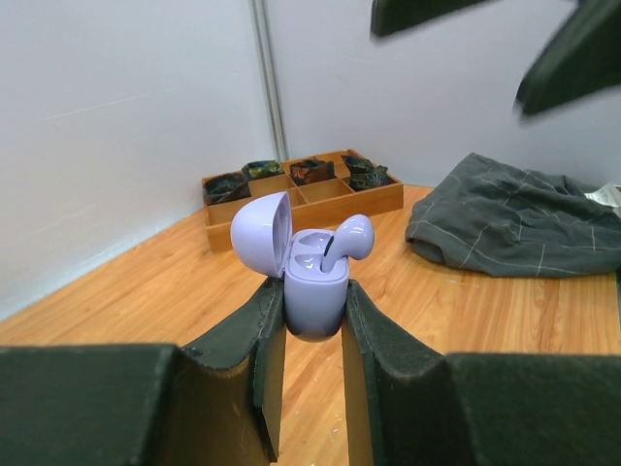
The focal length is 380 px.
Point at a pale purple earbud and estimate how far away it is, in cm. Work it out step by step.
Location: (352, 240)
Opposite edges: (325, 250), (373, 231)
Span in the image = √((373 - 325)² + (250 - 231)²) = 52 px
Real span ≈ 1.6 cm
Distance = focal length · real span / span in the image = 380 · 1.6 / 52 = 11.7 cm
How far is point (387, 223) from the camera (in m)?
0.652
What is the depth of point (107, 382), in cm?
3.2
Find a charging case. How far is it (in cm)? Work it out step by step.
Location: (262, 227)
Opposite edges: (255, 200), (340, 323)
Span in the image = √((340 - 255)² + (323 - 200)²) = 150 px
Real span ≈ 4.8 cm
Distance = focal length · real span / span in the image = 380 · 4.8 / 150 = 12.2 cm
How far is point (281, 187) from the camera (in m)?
0.777
